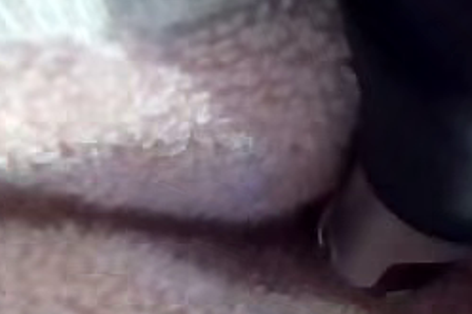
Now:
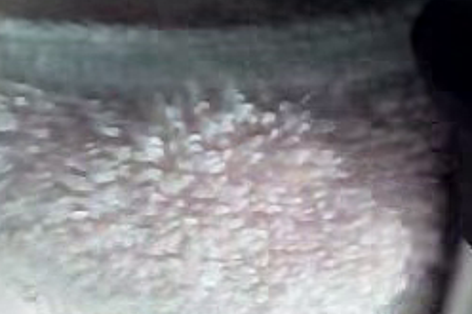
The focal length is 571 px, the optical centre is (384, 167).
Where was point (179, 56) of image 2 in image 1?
moved
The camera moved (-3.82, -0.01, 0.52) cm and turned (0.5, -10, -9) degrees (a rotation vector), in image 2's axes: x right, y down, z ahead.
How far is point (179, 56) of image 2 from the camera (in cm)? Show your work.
Match in image 1: it moved, so can't triangulate
Estimated depth ≈ 7.5 cm
